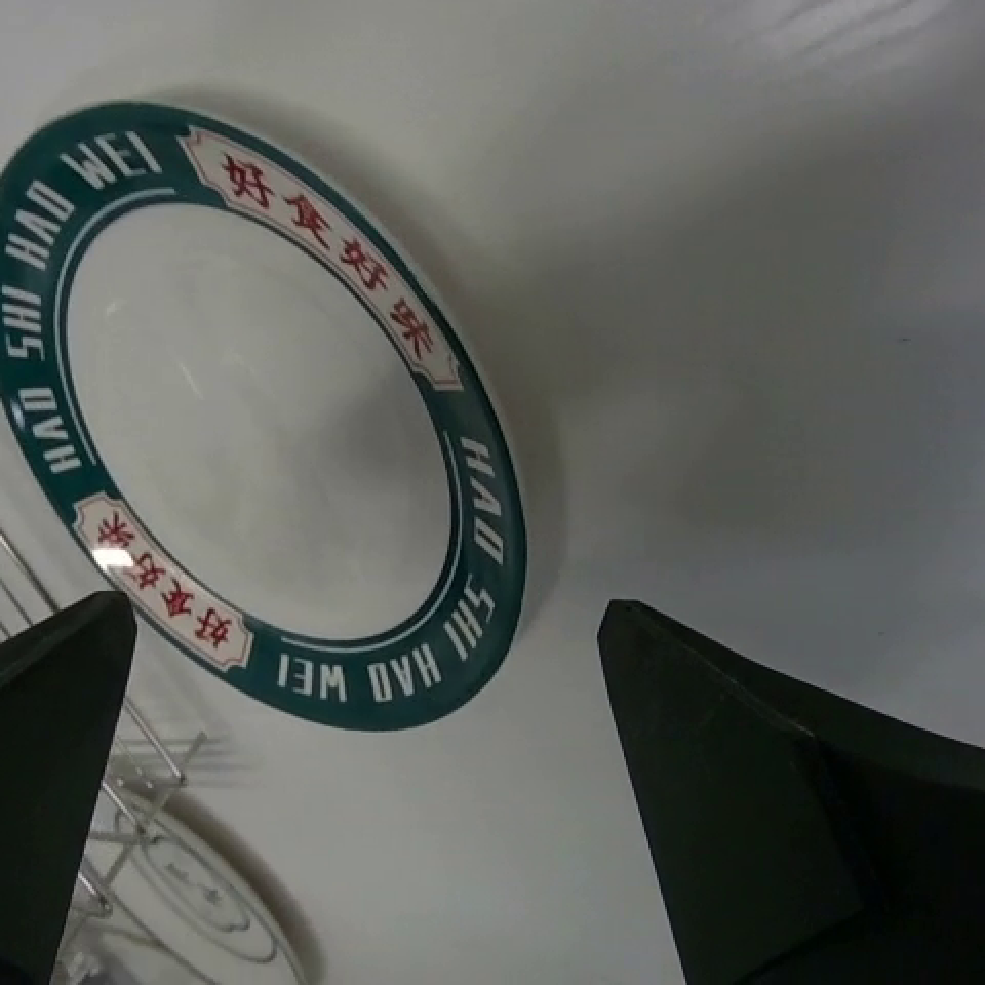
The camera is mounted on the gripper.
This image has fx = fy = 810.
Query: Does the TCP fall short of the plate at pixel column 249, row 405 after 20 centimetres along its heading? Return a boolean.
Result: False
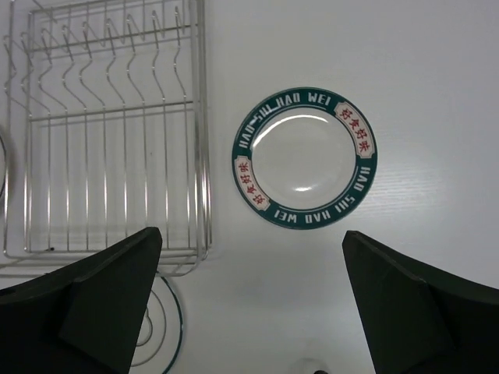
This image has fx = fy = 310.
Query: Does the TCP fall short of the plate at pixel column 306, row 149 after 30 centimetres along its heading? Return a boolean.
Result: False
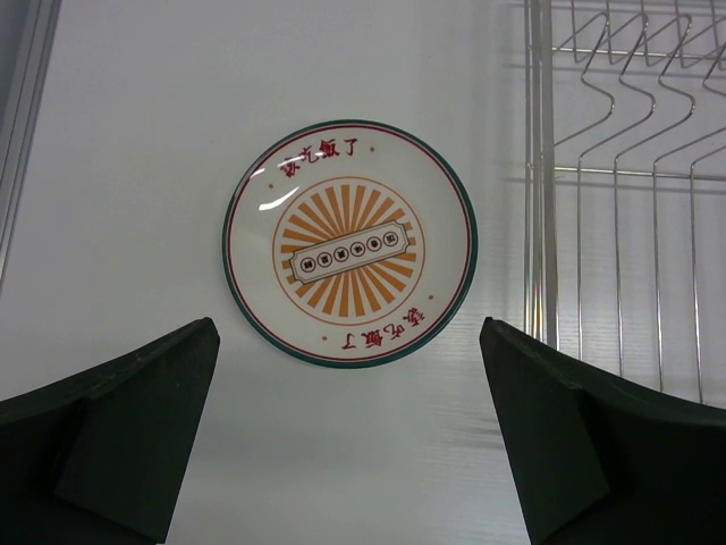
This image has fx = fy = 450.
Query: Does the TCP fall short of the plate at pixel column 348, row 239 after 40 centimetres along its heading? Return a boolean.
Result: False
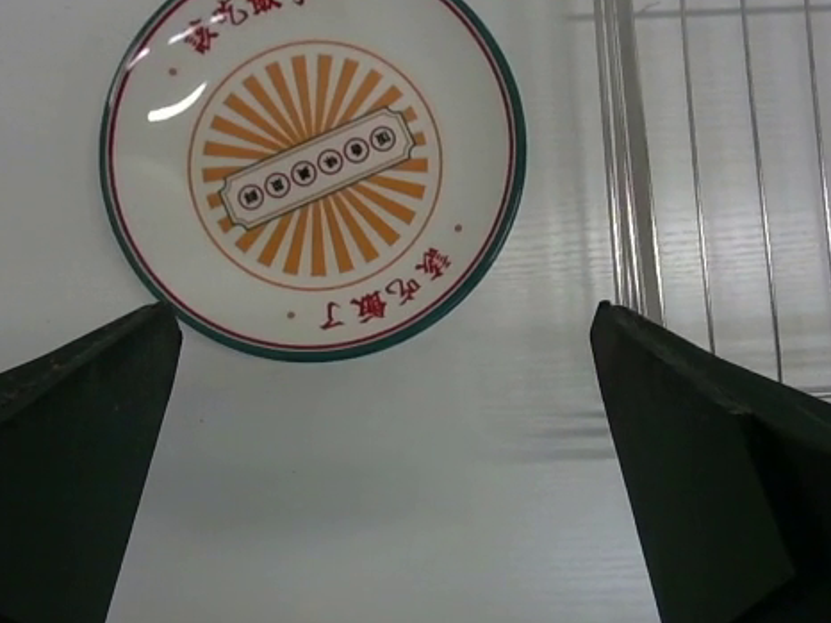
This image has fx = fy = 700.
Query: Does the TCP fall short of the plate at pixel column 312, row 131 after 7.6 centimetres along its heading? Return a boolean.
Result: True
